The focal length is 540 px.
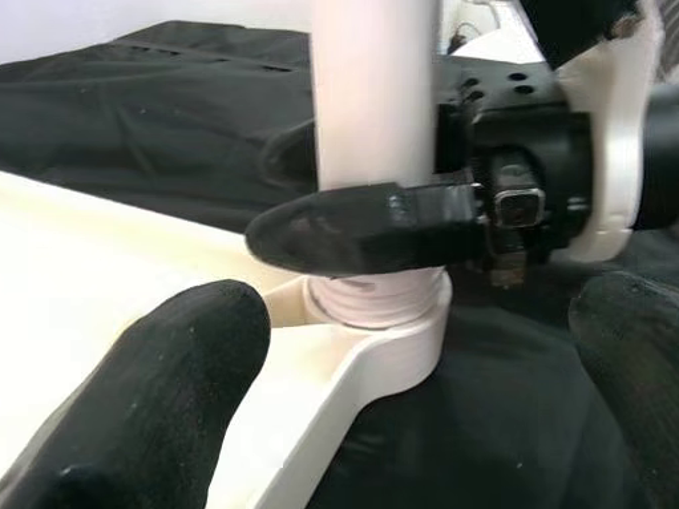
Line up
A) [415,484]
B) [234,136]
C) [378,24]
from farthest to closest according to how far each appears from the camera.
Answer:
[234,136] → [415,484] → [378,24]

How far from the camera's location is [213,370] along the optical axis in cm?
7.8

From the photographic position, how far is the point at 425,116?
6.12 inches

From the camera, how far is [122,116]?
1.402 ft

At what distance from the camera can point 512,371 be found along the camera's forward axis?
219 mm

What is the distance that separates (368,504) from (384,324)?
0.062 meters

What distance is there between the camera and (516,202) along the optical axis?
14.1 cm

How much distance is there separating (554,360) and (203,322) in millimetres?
182

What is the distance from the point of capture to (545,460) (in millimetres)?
185

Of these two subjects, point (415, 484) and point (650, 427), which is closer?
point (650, 427)

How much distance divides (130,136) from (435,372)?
299 millimetres

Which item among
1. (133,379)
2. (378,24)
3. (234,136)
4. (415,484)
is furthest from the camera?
(234,136)

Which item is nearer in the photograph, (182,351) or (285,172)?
(182,351)

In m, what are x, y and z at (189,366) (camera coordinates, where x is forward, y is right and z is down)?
(0.073, -0.020, 0.015)

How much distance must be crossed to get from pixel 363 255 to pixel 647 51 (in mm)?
86

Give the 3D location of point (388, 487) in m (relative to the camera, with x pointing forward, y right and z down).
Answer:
(0.183, 0.017, 0.081)

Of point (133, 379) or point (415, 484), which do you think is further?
point (415, 484)

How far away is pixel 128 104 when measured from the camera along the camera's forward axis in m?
0.442

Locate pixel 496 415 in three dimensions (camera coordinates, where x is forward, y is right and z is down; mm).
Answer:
(203, 61, 62)

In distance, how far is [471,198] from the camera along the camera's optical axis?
0.484ft

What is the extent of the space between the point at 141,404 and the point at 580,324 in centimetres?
7.6

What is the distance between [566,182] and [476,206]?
27mm

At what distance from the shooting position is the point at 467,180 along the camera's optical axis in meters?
0.155
